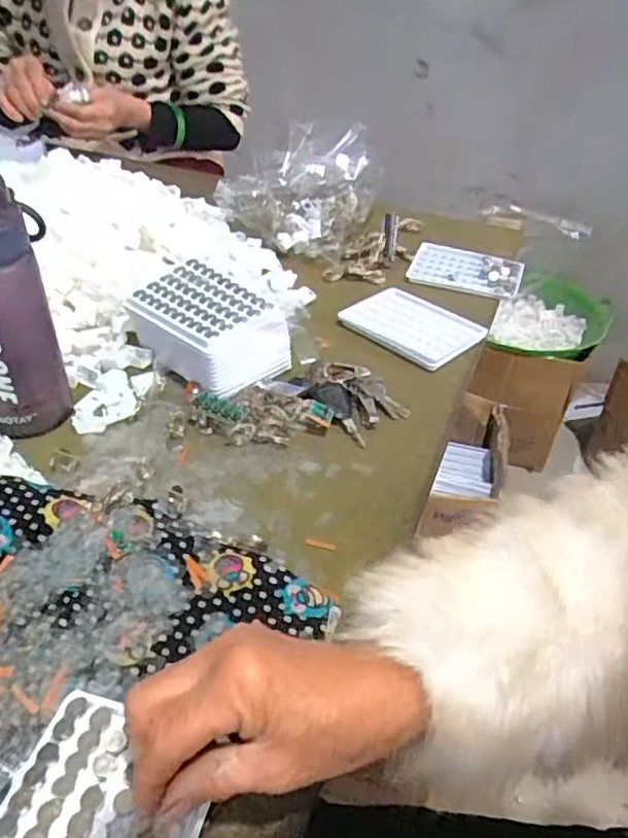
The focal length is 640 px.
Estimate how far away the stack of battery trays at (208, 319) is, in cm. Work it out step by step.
Edge pixels: (137, 289), (285, 371)
True size ≈ 15.8 cm
Apparent size = sqrt((285 - 137)^2 + (371 - 289)^2) = 169 px
Depth = focal length * true size / apparent size = 640 * 15.8 / 169 = 59.8 cm
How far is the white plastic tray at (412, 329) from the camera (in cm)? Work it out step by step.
Edge pixels: (337, 314), (487, 332)
True size ≈ 15.8 cm
Apparent size = sqrt((487 - 337)^2 + (332 - 314)^2) = 151 px
Depth = focal length * true size / apparent size = 640 * 15.8 / 151 = 67.0 cm
